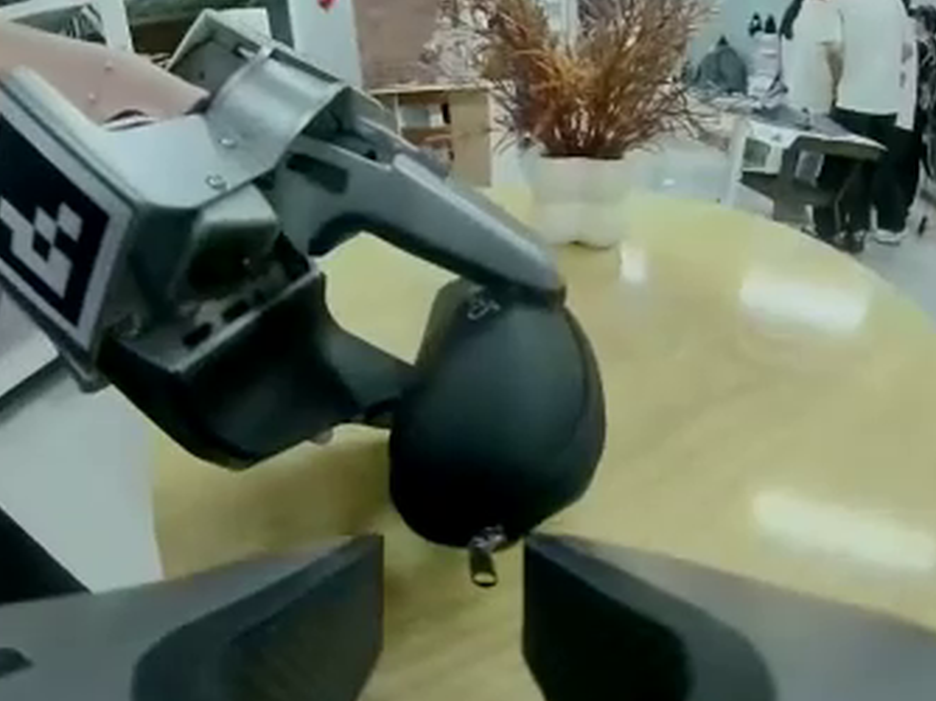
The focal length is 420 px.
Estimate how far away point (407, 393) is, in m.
0.141
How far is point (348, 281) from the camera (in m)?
0.357
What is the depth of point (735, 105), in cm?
122.6
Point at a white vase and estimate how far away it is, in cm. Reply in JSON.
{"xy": [578, 197], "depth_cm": 34.1}
